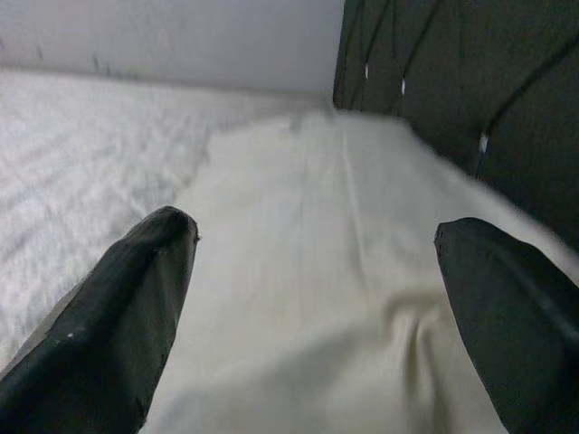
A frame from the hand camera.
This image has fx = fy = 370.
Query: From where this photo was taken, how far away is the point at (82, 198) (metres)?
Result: 0.542
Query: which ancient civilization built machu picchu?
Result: the inca built machu picchu.
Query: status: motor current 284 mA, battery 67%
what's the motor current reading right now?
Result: the motor current is 284 mA.
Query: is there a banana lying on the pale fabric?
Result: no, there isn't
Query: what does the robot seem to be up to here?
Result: maybe handling or smoothing a cloth
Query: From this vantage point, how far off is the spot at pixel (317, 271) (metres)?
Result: 0.219
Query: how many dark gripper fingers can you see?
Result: there are two dark gripper fingers.
